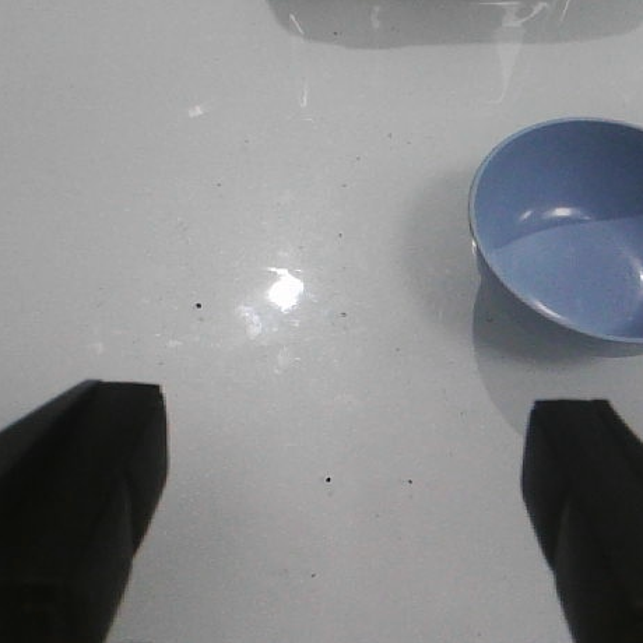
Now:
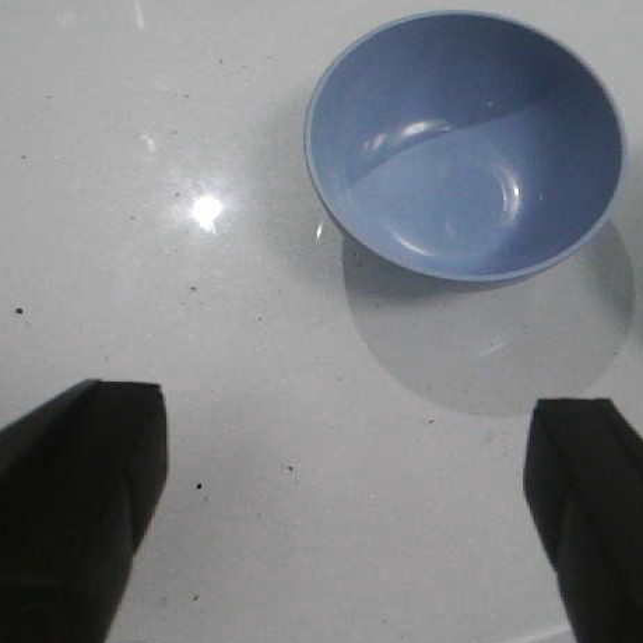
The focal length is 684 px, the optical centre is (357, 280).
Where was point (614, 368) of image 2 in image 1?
out of view
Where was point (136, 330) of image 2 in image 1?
[291, 339]
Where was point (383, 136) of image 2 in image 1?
[529, 214]
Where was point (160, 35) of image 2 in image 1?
[343, 107]
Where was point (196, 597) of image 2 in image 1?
[312, 577]
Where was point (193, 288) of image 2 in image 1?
[343, 314]
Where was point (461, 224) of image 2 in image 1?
[586, 302]
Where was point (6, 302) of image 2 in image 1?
[188, 297]
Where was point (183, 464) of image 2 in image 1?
[316, 459]
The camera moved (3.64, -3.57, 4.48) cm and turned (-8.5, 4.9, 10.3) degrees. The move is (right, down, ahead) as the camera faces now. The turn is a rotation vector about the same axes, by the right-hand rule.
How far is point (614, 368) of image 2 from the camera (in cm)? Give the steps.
Same point in image 1: out of view, so can't triangulate
Estimated depth ≈ 30.5 cm
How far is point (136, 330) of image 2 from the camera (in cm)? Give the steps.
Same point in image 1: (291, 339)
Lens distortion: small
Without the rotation = (291, 339) rotated by (8.5, -4.9, -10.3) degrees = (234, 254)
Parallax in x = 234 - 136 = 98 px
Pixels from centre = 234 - 357 = -123 px
Depth = (focal length · move right - pixels from centre · move ahead) / parallax = (684 · 3.64 - (-123) · 4.48) / 98 = (2489.76 - (-551.04)) / 98 = 3040.8 / 98 = 31.0 cm
